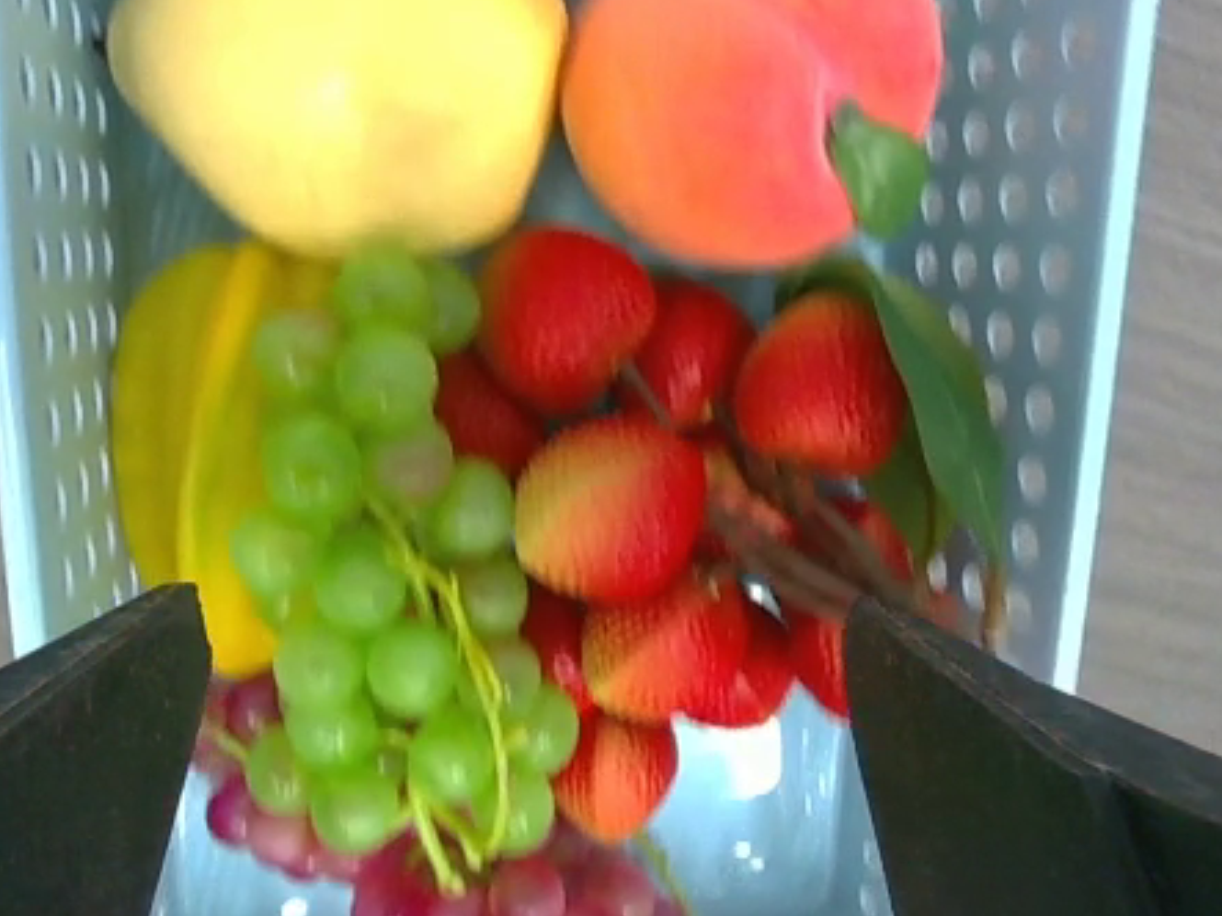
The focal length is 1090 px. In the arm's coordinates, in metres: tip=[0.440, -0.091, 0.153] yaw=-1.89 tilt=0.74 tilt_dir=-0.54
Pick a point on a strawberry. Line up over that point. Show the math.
Strawberry: at (608, 500)
Spot straight below the gripper: (461, 524)
Gap right in the picture ≈ 0.028 m
Gap up in the picture ≈ 0.004 m
Picture right, in the arm's axes = (cos(yaw), sin(yaw)) = (cos(-1.89), sin(-1.89)) = (-0.314, -0.949)
Picture up, in the arm's axes = (-sin(yaw), cos(yaw)) = (0.949, -0.314)
Move = gap right × picture right + gap up × picture up = 0.028 × (-0.314, -0.949) + 0.004 × (0.949, -0.314) = (-0.005, -0.028) m
Target = tip + move = (0.440, -0.091) + (-0.005, -0.028) = (0.435, -0.119) m
Length of the move = √((-0.005)² + (-0.028)²) = 0.028 m
Lined up before moving (within 0.02 m)? 0.028 ≥ 0.02, so no
